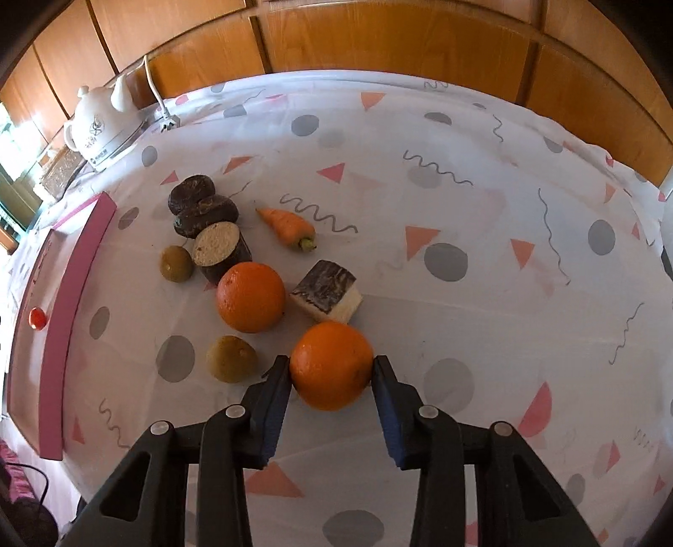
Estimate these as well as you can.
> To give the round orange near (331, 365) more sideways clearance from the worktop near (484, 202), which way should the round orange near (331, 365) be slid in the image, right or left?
Left.
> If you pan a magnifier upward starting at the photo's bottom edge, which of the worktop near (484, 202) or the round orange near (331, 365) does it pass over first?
The round orange.
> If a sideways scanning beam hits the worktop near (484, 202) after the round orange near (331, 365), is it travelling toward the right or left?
Right.
